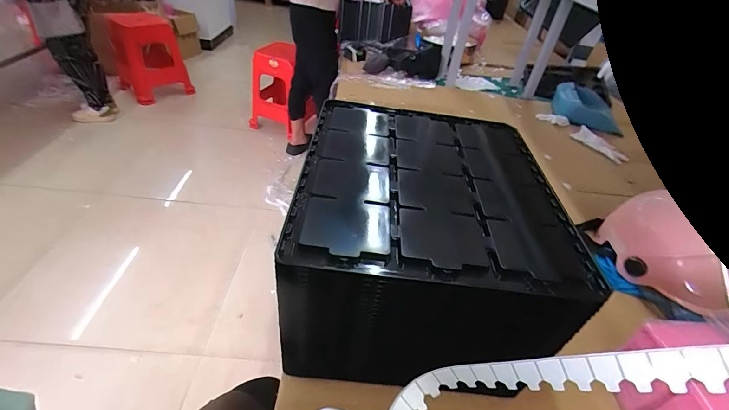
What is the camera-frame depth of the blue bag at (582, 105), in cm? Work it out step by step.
Edge pixels: (550, 105), (621, 132)
Physical size across the line of sight ≈ 27.7 cm
Apparent size = √((621 − 550)² + (132 − 105)²) = 76 px
Focal length ≈ 350 px
Depth = focal length × physical size ÷ apparent size = 350 × 27.7 ÷ 76 = 127.6 cm
